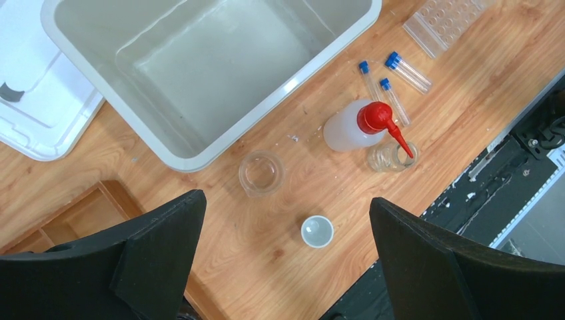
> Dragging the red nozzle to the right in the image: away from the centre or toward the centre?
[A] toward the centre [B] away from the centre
B
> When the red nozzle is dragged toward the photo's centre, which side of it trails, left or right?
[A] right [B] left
A
